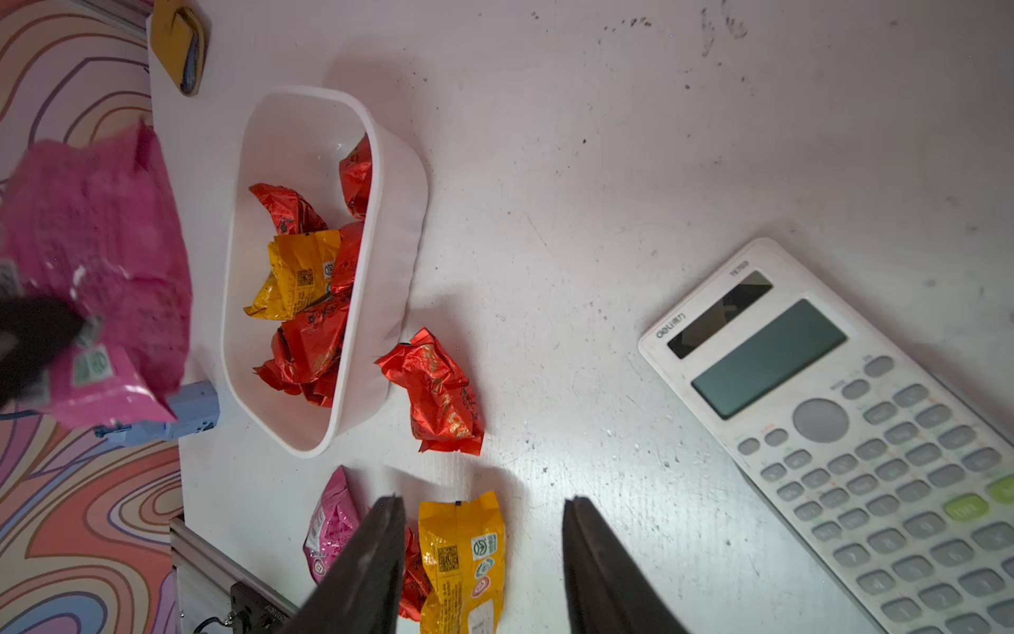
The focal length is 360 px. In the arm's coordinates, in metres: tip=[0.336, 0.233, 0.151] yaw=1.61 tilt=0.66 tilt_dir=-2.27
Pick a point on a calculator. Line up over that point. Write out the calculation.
Calculator: at (855, 417)
Going straight down, the gripper lands at: (608, 398)
Gap right in the picture ≈ 0.106 m
Gap up in the picture ≈ 0.010 m, ignoring height (the point only appears below the landing spot because of the viewpoint)
Picture right, in the arm's axes = (cos(yaw), sin(yaw)) = (cos(1.61), sin(1.61)) = (-0.039, 0.999)
Picture up, in the arm's axes = (-sin(yaw), cos(yaw)) = (-0.999, -0.039)
Move = gap right · picture right + gap up · picture up = 0.106 · (-0.039, 0.999) + 0.010 · (-0.999, -0.039) = (-0.014, 0.106) m
Target = tip + move = (0.336, 0.233) + (-0.014, 0.106) = (0.322, 0.339) m
Distance to move = √((-0.014)² + 0.106²) = 0.107 m
Lined up before moving (within 0.02 m)? 0.107 ≥ 0.02, so no
